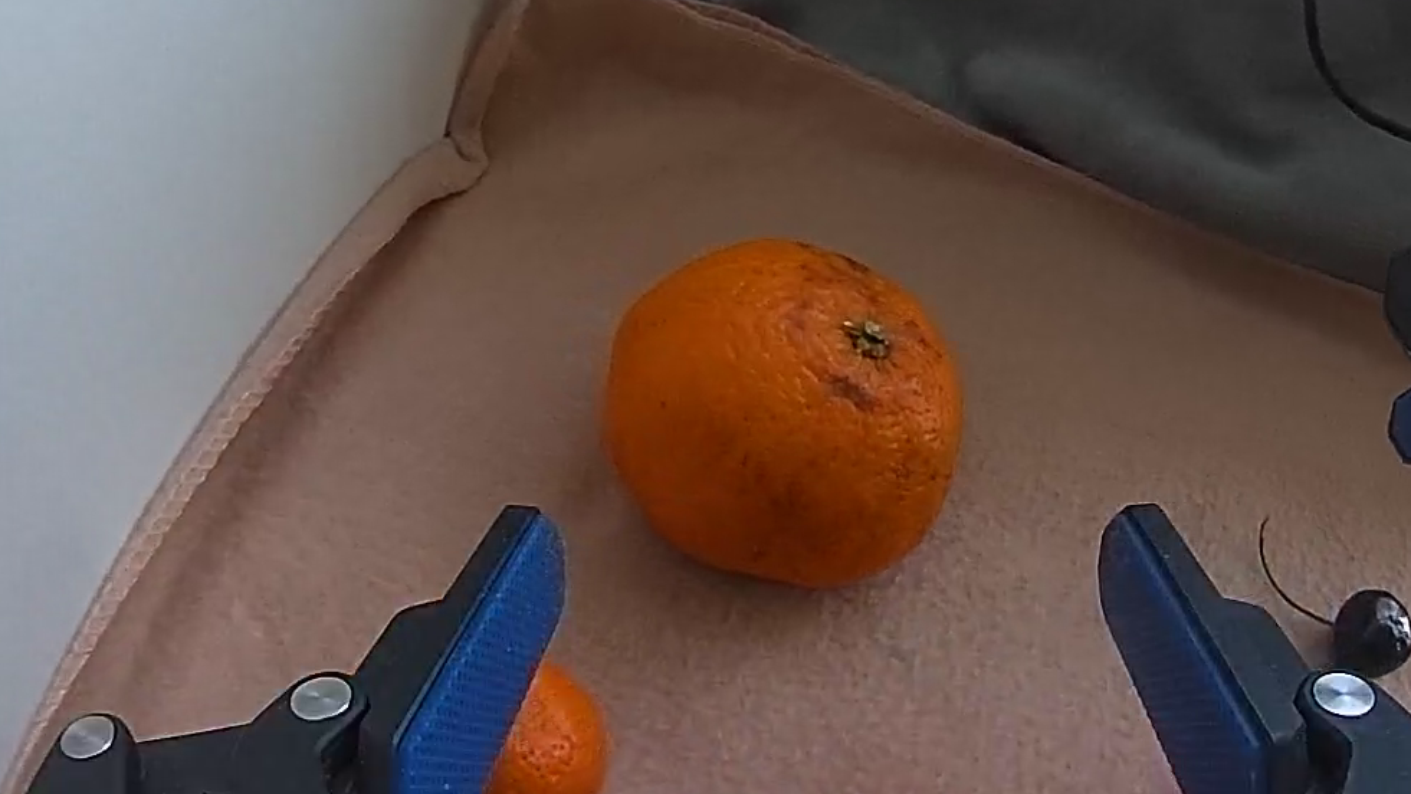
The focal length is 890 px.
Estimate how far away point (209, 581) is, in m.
0.13
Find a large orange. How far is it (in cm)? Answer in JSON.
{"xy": [781, 403], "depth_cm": 15.3}
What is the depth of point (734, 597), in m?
0.17
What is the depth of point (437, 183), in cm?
21.9
